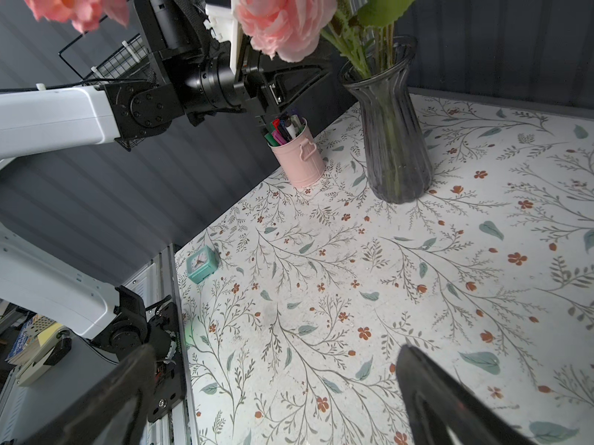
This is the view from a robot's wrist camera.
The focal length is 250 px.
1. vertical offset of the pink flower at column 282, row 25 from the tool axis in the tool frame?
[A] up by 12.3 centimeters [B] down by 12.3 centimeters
A
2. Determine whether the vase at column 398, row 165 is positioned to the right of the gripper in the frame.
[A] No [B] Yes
B
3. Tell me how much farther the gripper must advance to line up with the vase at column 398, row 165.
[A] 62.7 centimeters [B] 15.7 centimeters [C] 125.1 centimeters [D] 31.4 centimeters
D
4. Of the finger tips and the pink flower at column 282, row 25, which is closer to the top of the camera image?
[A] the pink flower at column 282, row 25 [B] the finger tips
A
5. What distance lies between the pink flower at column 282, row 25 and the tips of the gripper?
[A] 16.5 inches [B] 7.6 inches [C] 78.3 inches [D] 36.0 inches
B
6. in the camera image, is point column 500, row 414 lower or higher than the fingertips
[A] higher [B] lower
B
